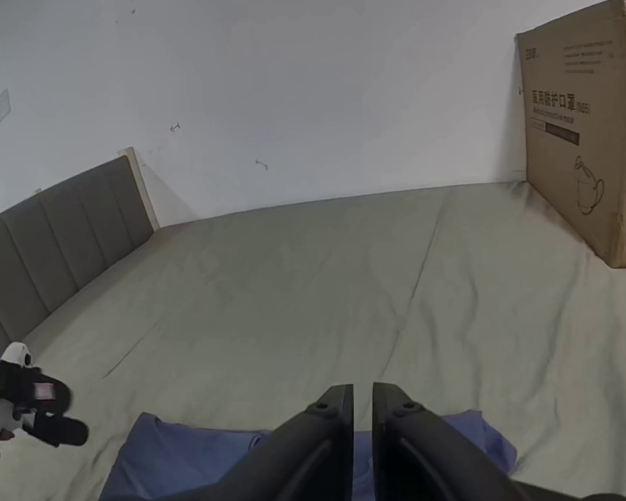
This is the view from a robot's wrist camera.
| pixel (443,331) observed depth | 0.449 meters |
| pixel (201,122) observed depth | 1.179 meters |
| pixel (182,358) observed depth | 0.539 meters |
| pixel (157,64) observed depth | 1.106 meters |
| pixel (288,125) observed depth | 1.109 meters |
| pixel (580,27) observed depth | 0.409 meters |
